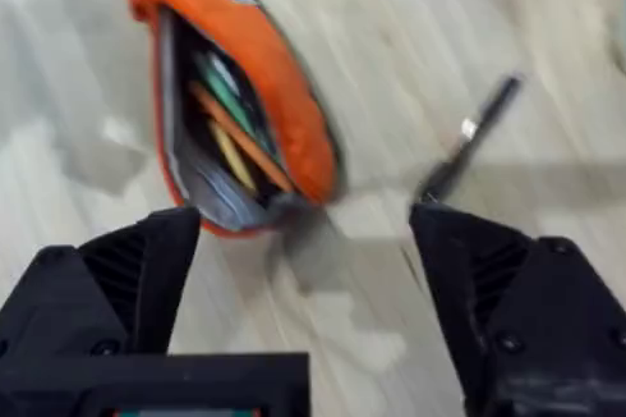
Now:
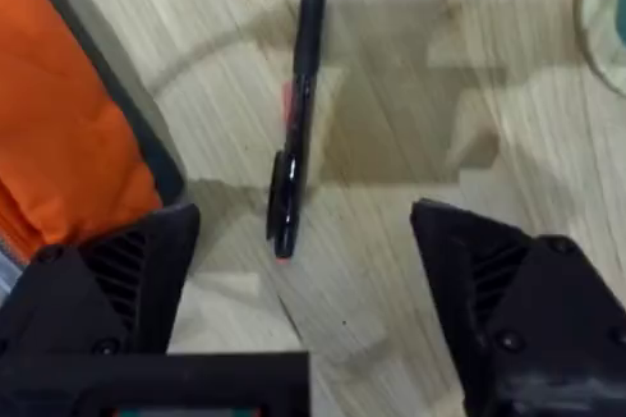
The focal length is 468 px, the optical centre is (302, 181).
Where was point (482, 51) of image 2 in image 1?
[547, 72]
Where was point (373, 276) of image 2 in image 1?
hidden
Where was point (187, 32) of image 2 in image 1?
[352, 68]
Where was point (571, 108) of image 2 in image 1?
[617, 107]
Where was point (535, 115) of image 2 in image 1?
[591, 113]
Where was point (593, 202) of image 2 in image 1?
out of view
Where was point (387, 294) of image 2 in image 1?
hidden
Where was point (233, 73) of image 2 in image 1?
[380, 92]
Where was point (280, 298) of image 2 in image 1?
[406, 251]
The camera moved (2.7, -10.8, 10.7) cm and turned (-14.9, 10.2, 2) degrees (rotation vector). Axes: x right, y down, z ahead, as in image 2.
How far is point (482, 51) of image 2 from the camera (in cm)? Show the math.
In image 1: (547, 72)
Lens distortion: small
Without the rotation = (547, 72) rotated by (14.9, -10.2, -2) degrees = (461, -61)
Shift in y = -61 − 51 = -112 px
Pixels from centre = -61 − 181 = -242 px
Depth = (focal length × move down − pixels from centre × move ahead) ÷ shift = (468 × (-10.8) − (-242) × 10.7) ÷ (-112) = (-5054.4 − (-2589.4)) ÷ (-112) = -2465 ÷ (-112) = 22.0 cm
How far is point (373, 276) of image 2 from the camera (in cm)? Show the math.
In image 1: hidden, so can't triangulate
Depth ≈ 25.0 cm
